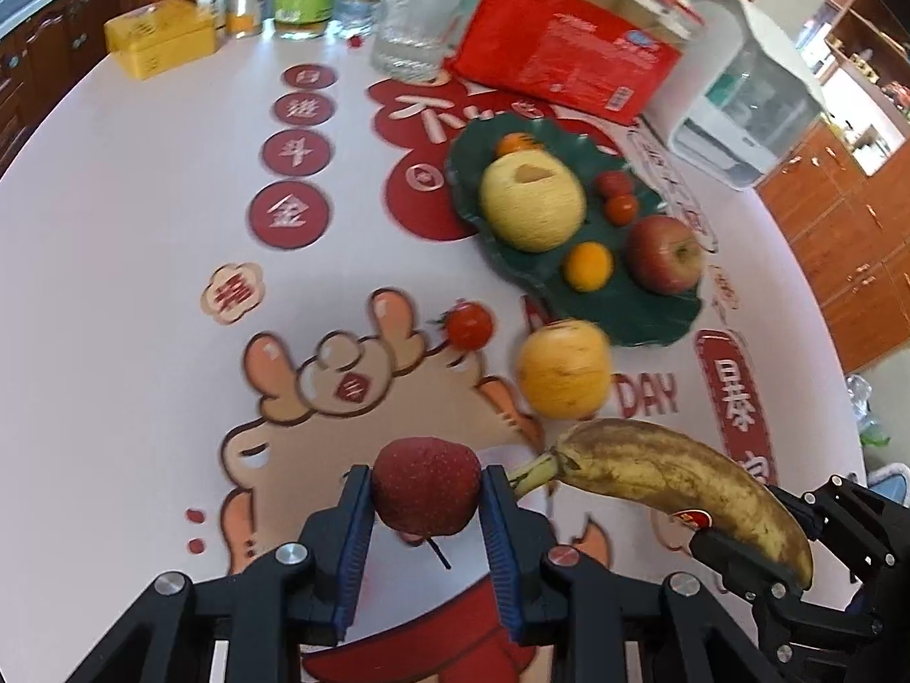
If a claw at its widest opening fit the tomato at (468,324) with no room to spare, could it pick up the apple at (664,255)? no
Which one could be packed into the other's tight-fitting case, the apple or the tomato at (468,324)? the tomato
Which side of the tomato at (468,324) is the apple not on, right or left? left
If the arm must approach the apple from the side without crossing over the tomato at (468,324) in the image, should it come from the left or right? right
